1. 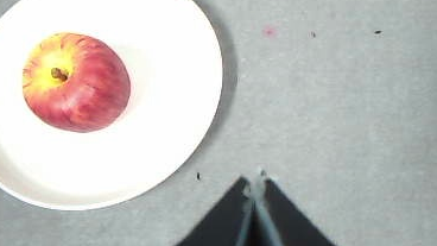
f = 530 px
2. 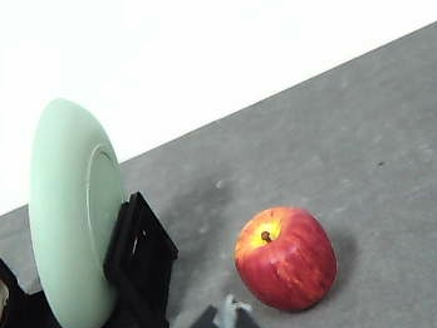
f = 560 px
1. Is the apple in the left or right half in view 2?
right
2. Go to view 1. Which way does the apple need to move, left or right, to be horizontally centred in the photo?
right
